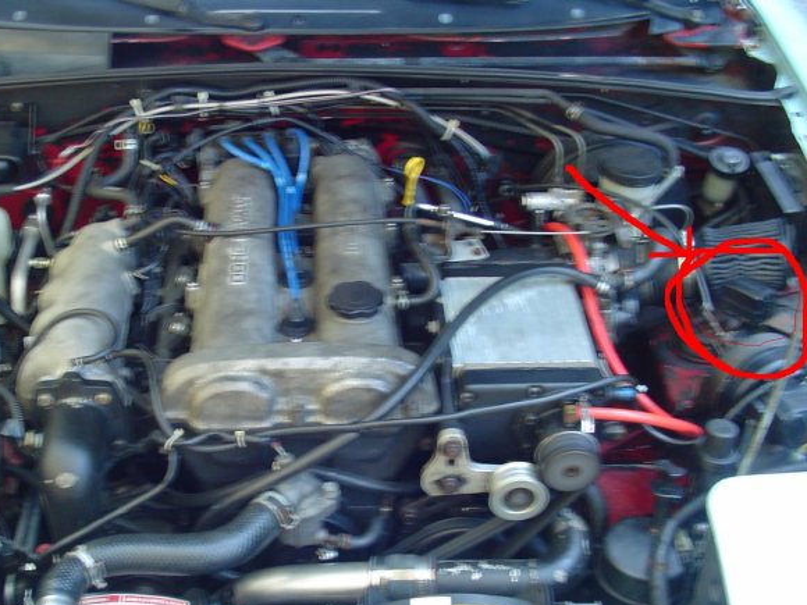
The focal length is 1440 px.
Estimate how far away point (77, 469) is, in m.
1.445
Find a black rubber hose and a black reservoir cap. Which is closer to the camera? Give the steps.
Black rubber hose: at (390, 401), depth: about 140.5 cm
Black reservoir cap: at (632, 164), depth: about 165.9 cm
Compare the depths: 140.5 < 165.9
Closer to the camera: black rubber hose
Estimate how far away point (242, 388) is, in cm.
140.7
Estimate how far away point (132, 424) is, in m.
1.519
